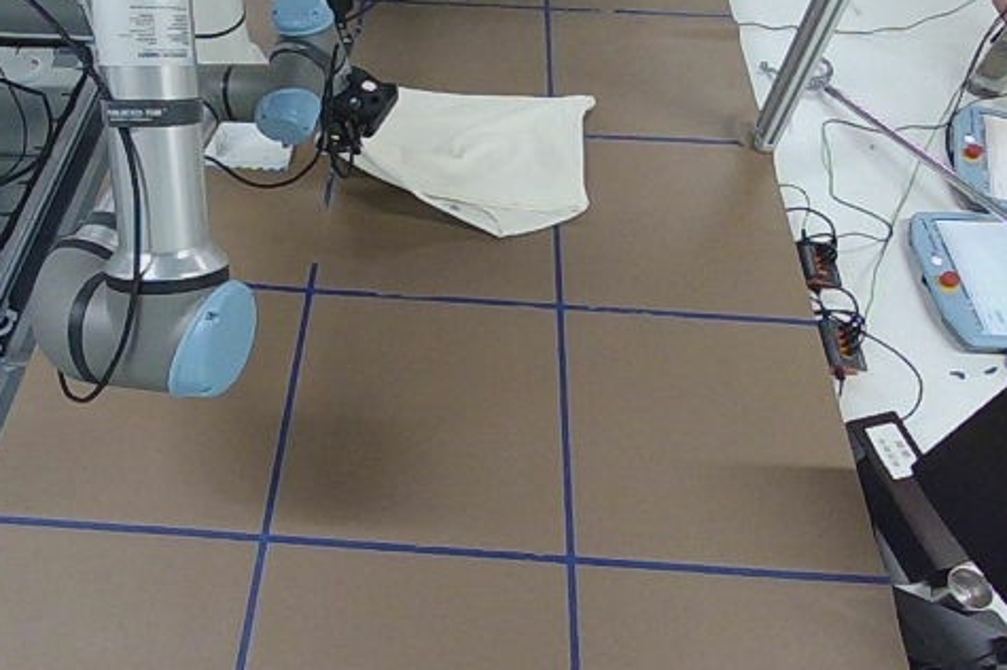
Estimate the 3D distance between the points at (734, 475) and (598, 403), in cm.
20.4
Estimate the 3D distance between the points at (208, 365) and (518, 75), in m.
1.074
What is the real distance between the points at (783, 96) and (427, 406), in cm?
81.6
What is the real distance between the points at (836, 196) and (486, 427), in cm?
91.0
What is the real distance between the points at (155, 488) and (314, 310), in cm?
35.5
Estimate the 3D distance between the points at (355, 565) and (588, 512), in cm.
31.5
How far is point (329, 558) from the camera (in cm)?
100.6
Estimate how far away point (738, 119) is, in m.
1.484
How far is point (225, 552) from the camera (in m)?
1.012
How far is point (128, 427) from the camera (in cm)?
111.6
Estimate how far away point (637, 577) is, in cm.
99.3
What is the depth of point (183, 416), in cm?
112.2
